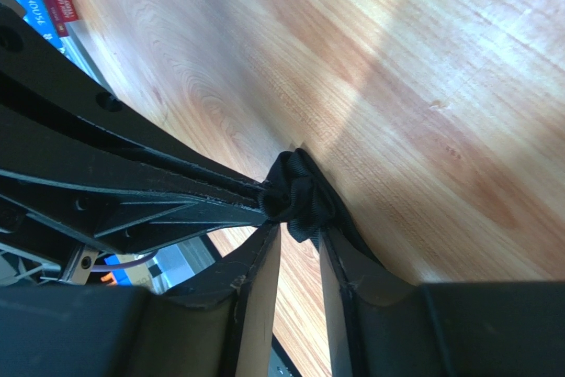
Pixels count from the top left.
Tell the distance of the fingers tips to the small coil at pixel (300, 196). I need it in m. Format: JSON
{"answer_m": 0.016}
